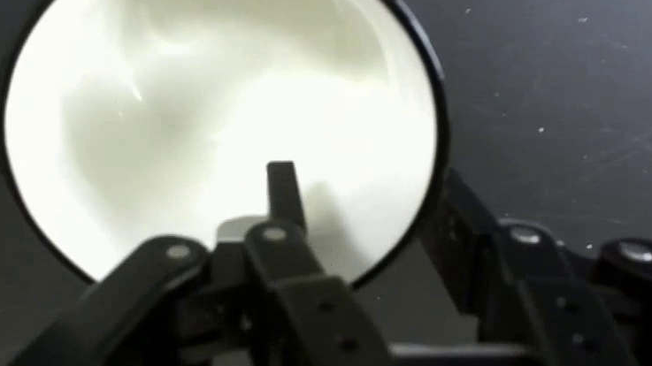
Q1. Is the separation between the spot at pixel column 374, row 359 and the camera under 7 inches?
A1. Yes.

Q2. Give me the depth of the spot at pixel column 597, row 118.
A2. 9 inches.

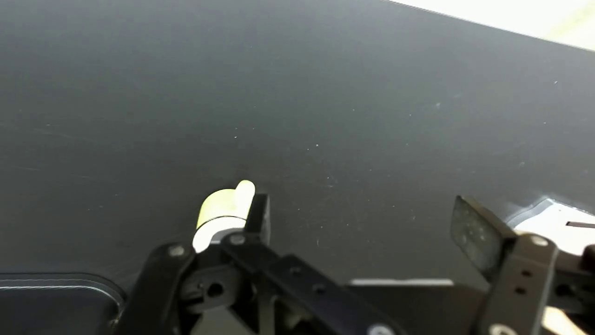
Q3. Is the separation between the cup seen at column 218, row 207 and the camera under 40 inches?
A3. Yes.

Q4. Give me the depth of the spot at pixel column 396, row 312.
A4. 3 inches.

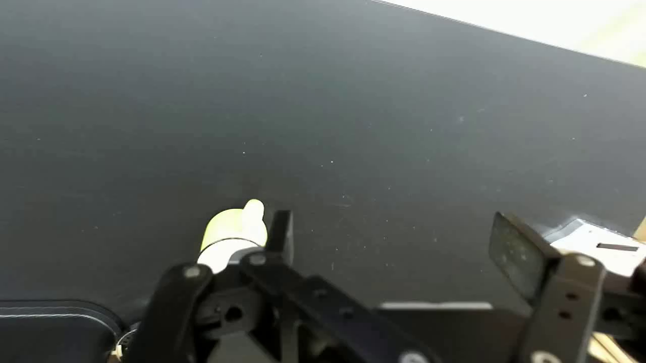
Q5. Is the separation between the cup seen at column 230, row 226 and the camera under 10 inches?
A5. No.

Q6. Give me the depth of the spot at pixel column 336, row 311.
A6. 3 inches.

